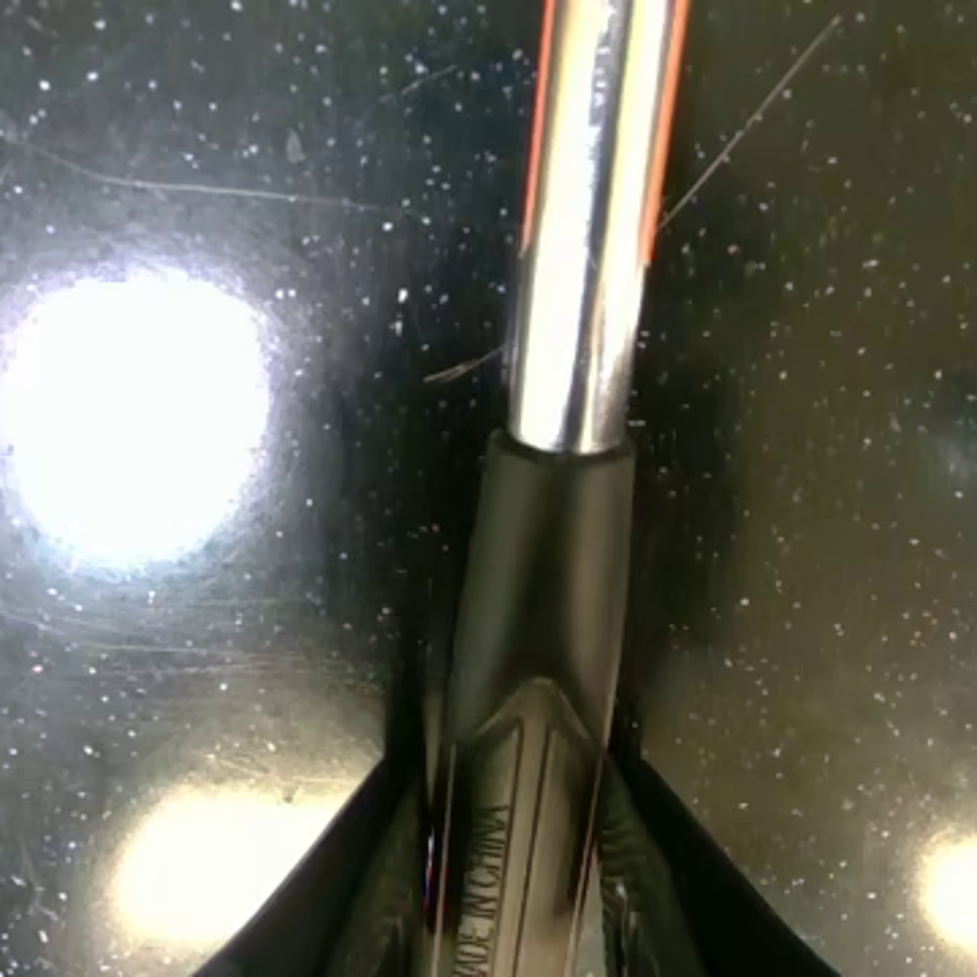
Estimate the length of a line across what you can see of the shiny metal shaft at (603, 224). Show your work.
Real size ≈ 1.0 cm
Edges: (528, 215), (652, 230)
Size in pixels = √((652 - 528)² + (230 - 215)²) = 125 px
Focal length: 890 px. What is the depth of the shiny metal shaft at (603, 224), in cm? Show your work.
Depth = focal length × real size / size in pixels = 890 × 1.0 / 125 = 7.1 cm
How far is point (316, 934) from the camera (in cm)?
6.2
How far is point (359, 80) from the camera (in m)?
0.072
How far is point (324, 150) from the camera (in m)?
0.073
